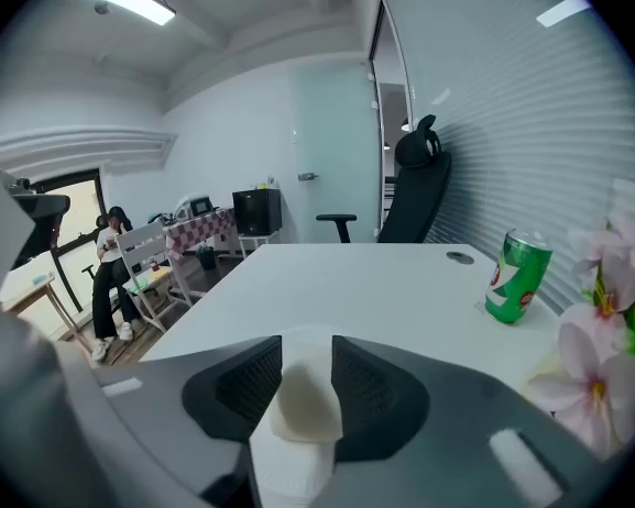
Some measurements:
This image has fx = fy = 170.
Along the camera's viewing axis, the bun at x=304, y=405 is 109 mm out.
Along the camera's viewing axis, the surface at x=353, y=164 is 1675 mm out.
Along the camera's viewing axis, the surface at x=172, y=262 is 1085 mm out.
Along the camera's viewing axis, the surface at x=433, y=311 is 194 mm out.
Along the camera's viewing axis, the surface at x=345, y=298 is 239 mm out.
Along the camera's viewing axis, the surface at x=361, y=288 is 257 mm out.
